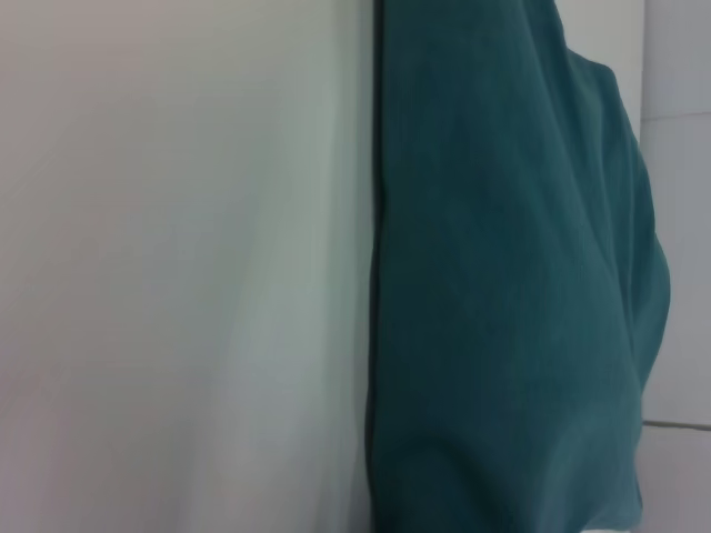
The spot at (651, 122) and the spot at (82, 241) differ in depth, and the closer of them is the spot at (82, 241).
The range from the camera to the spot at (273, 102) is 0.155m.
The spot at (223, 493) is at a depth of 0.140m.
The image puts the spot at (373, 331) at a depth of 0.198m.
Of the spot at (184, 119) and the spot at (307, 398), the camera is closer to the spot at (184, 119).
The 3D distance between the spot at (373, 331) and the spot at (307, 398) comes to 0.038m.
Going straight from the spot at (273, 102) to the spot at (223, 493) covers 0.086m.
